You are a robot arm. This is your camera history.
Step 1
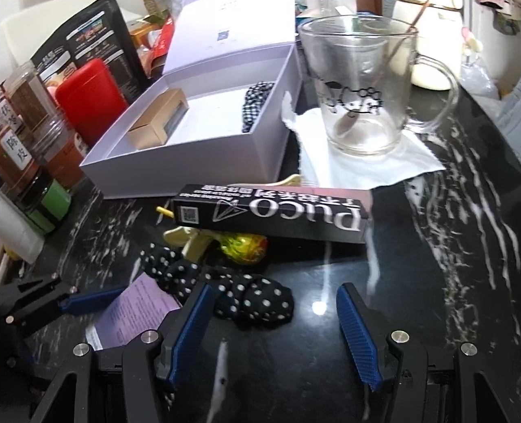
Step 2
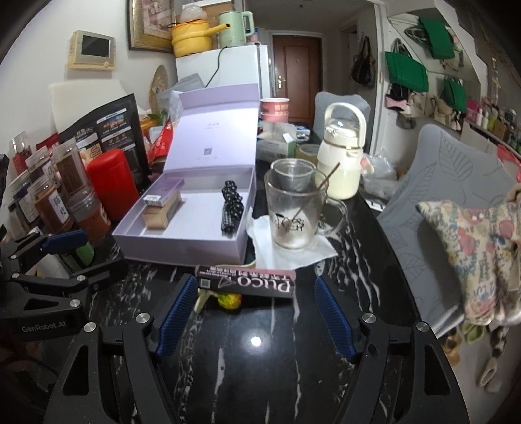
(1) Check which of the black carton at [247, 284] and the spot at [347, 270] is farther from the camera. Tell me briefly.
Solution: I'd go with the spot at [347, 270].
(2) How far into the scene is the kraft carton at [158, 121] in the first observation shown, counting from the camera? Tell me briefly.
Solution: I'd estimate 28.0 cm.
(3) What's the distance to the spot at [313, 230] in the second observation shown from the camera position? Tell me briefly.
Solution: Close to 28.0 cm.
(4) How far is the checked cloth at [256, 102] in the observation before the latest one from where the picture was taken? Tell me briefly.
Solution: Close to 24.9 cm.
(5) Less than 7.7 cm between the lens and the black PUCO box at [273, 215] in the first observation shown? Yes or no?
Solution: no
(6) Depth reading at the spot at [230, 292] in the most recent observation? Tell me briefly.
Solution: It's 22.2 cm away.
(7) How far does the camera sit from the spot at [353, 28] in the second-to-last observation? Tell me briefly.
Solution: I'd estimate 15.8 cm.
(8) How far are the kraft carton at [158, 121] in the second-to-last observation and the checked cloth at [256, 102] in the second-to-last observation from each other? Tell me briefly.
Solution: Just about 12.6 cm.
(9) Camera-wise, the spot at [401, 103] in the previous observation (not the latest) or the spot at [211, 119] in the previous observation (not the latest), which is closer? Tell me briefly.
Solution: I'd say the spot at [401, 103] in the previous observation (not the latest).
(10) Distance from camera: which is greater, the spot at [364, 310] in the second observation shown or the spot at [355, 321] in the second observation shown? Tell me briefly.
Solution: The spot at [364, 310] in the second observation shown is further.
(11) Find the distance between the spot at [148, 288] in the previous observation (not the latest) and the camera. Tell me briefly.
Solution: Looks like 15.7 cm.
